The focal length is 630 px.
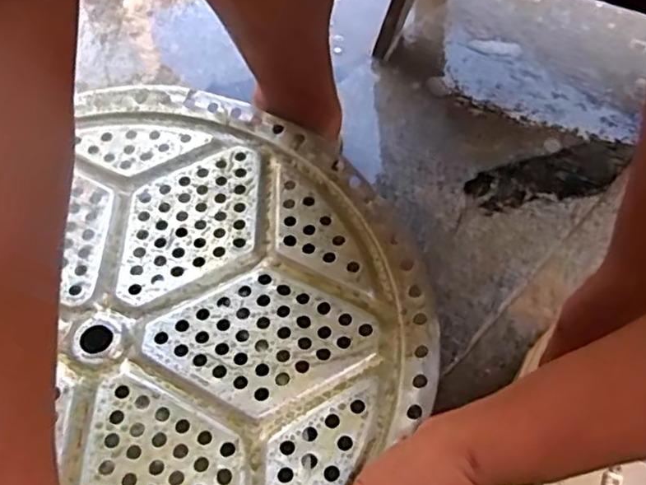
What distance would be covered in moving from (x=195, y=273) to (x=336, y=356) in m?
0.123

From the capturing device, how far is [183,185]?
501mm

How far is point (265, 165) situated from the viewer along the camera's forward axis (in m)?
0.512

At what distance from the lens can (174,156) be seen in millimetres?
519

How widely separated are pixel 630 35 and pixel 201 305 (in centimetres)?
62.8

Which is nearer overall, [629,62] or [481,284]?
[481,284]

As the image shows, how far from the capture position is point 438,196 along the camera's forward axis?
2.056 feet

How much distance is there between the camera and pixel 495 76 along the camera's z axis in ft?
2.372

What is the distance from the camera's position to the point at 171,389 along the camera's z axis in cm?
40.9

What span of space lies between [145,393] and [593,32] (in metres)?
0.667

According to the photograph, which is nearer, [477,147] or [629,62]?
[477,147]

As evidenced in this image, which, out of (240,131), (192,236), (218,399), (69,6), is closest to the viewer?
(69,6)

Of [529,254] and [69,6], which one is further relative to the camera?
[529,254]

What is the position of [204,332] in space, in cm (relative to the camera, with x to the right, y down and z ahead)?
(-8.3, 6.3, 43.0)

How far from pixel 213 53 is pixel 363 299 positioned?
42.1cm

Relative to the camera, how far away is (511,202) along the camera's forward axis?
62.1 cm

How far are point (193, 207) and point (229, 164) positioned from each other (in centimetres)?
4.9

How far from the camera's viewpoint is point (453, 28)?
29.98 inches

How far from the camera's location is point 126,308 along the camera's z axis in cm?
44.4

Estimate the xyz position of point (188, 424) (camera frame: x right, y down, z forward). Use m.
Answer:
(-0.087, 0.118, 0.395)

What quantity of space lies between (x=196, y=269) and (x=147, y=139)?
0.439ft

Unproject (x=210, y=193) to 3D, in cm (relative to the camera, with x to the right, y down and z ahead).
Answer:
(-8.9, -3.7, 49.6)

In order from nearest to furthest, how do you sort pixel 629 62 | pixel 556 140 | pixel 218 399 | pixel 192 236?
pixel 218 399 < pixel 192 236 < pixel 556 140 < pixel 629 62
